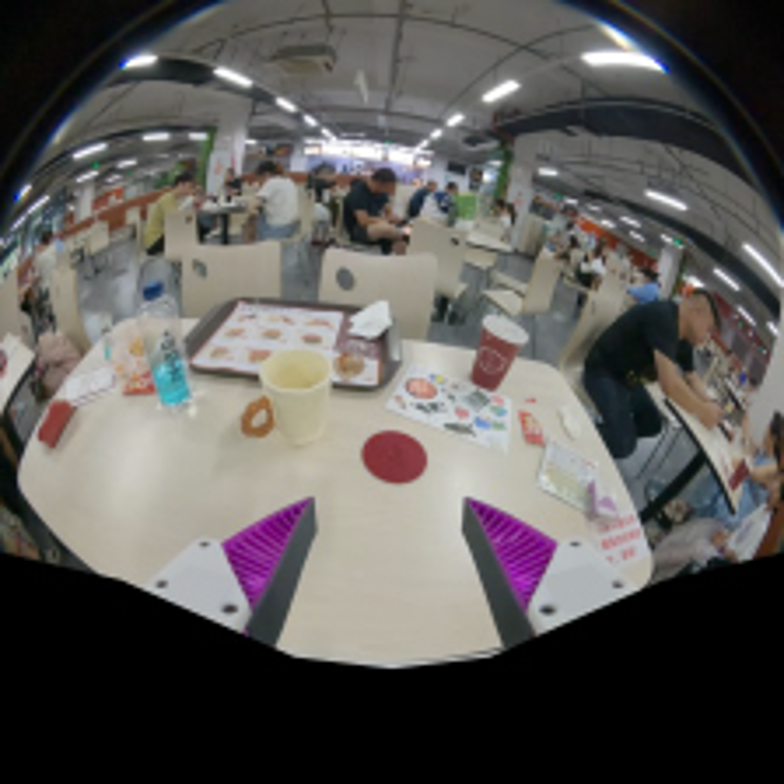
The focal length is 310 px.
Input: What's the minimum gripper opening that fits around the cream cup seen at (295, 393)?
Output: roughly 7.1 centimeters
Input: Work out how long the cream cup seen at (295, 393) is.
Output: Estimated 12.0 centimeters.
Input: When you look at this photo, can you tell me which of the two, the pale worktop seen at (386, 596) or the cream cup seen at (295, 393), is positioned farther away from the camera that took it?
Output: That's the cream cup.
